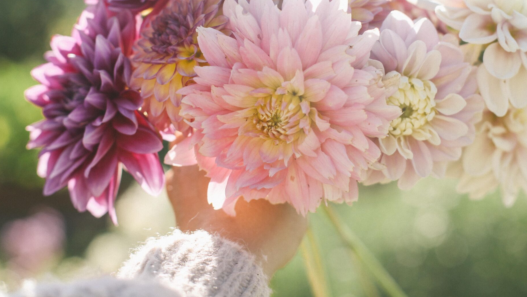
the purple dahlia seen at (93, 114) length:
12.0 cm
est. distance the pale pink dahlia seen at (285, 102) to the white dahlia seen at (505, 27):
13.5 cm
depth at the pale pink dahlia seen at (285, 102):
30.9 cm
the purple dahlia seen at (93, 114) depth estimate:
35.3 cm
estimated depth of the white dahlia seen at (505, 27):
34.9 cm
